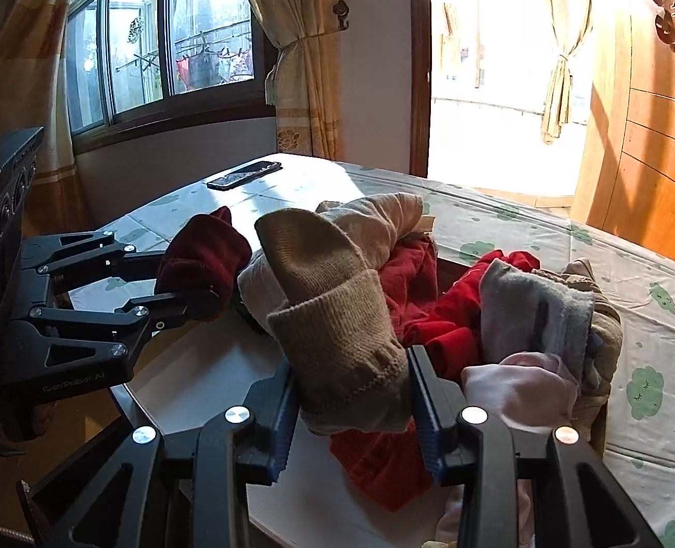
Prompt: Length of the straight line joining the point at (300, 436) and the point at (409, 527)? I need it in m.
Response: About 0.087 m

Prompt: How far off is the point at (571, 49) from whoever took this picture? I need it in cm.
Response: About 157.0 cm

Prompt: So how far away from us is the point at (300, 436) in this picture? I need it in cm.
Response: About 18.1 cm

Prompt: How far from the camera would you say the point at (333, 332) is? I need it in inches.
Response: About 3.6 in

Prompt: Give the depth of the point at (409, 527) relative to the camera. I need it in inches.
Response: About 5.0 in

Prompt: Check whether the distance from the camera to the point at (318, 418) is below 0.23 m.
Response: Yes

